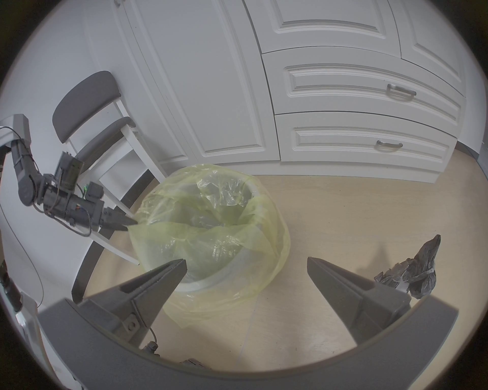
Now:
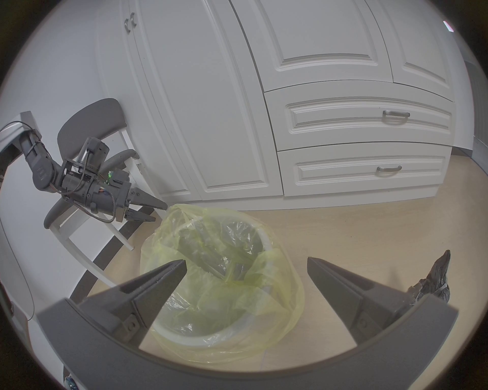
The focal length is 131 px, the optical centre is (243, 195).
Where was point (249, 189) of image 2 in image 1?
[246, 153]
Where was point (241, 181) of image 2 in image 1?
[238, 145]
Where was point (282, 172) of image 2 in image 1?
[279, 137]
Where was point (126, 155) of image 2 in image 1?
[122, 123]
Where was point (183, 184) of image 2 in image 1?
[181, 150]
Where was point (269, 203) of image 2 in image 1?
[266, 168]
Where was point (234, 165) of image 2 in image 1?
[231, 129]
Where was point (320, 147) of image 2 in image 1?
[319, 112]
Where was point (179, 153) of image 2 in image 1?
[175, 118]
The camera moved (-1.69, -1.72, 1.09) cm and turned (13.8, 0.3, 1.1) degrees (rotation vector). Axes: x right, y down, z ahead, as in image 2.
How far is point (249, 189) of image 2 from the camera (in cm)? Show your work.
In image 1: (246, 153)
Lens distortion: small
With the camera's turn undone = (246, 153) rotated by (-13.8, -0.3, -1.1) degrees = (245, 186)
Shift in x = 245 - 249 = -4 px, too small to triangulate
Depth ≈ 53.2 cm
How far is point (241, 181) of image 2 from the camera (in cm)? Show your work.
In image 1: (238, 145)
Lens distortion: small
With the camera's turn undone = (238, 145) rotated by (-13.8, -0.3, -1.1) degrees = (237, 179)
Shift in x = 237 - 241 = -4 px, too small to triangulate
Depth ≈ 52.2 cm
